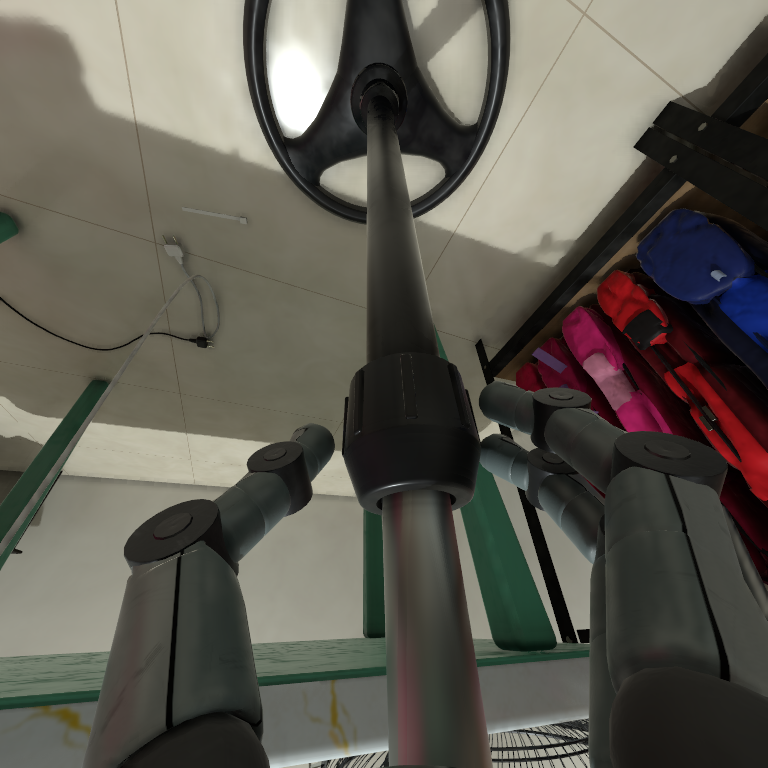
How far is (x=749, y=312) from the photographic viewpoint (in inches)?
15.58

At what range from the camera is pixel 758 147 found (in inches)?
15.07

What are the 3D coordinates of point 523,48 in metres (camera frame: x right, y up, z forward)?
(0.201, 0.484, 0.447)

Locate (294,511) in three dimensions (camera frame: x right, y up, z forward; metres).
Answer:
(-0.030, -0.042, 0.103)

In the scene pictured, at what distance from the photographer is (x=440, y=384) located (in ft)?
0.35

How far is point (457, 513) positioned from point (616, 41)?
1.70 meters

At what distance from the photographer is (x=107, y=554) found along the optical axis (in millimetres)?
1458

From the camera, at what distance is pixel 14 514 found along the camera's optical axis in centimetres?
76.1

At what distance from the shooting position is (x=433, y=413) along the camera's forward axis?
0.320ft

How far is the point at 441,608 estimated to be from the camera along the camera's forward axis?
0.08 m

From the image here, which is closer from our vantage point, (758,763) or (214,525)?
(758,763)

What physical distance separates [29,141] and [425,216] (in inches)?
26.94

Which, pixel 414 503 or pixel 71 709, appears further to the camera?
pixel 71 709

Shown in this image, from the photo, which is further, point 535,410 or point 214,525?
point 535,410

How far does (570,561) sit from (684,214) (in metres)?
1.00

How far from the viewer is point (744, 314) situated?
0.40 m

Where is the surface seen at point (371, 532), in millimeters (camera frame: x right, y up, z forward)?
(-41, -484, 1008)

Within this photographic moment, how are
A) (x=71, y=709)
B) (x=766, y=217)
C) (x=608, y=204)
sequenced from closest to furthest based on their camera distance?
(x=71, y=709)
(x=766, y=217)
(x=608, y=204)

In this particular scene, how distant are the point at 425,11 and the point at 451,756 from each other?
67.8 cm

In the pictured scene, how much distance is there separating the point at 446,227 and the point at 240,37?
0.42 m

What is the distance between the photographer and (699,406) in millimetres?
434

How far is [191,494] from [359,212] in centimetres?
178.0

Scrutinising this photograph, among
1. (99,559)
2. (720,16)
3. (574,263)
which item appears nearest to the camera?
(720,16)
